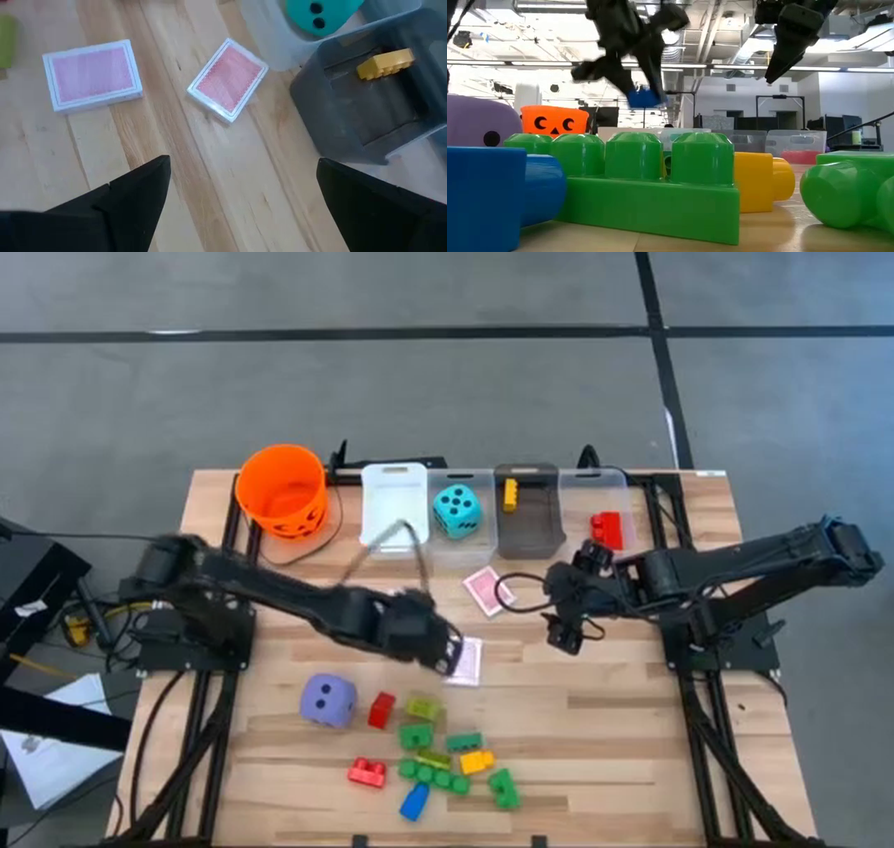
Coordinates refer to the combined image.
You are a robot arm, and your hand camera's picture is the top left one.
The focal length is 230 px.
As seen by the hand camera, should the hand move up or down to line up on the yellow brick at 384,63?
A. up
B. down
A. up
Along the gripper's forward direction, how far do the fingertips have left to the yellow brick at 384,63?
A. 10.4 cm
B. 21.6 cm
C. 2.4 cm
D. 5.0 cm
B. 21.6 cm
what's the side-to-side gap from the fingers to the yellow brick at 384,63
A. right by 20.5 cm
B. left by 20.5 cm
A. right by 20.5 cm
